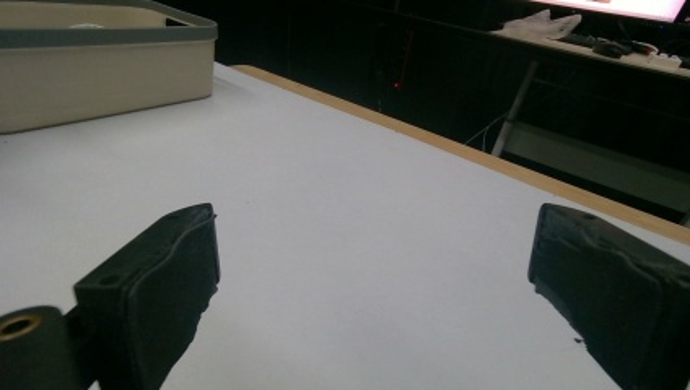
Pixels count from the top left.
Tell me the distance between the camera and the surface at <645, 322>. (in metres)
about 0.06 m

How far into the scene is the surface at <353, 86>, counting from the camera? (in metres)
about 1.76 m

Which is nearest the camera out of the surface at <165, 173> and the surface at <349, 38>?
the surface at <165, 173>

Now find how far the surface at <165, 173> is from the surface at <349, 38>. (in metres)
about 1.52 m

